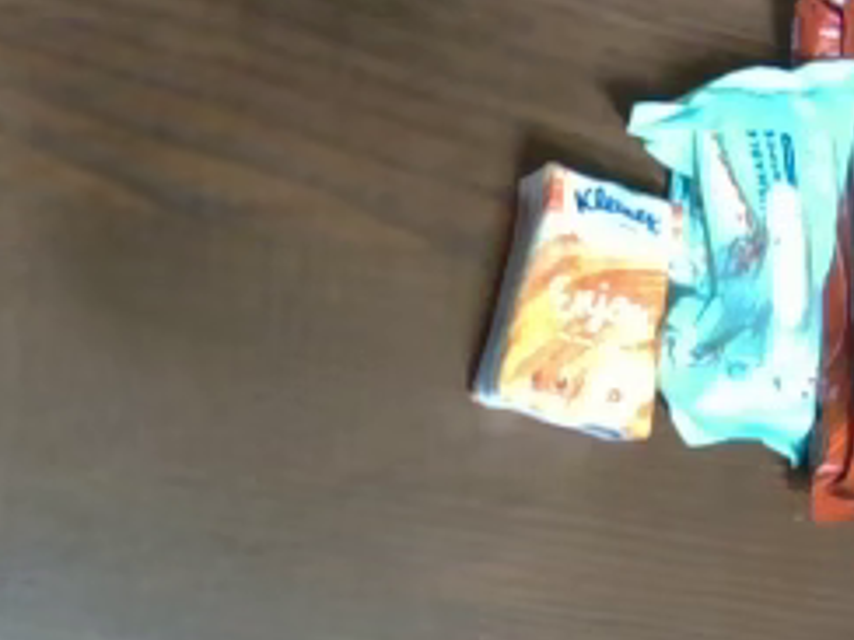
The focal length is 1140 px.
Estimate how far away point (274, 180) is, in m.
0.36
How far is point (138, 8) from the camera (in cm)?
35.4
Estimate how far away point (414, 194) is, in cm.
36.3
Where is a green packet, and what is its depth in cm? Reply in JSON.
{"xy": [750, 141], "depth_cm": 33.6}
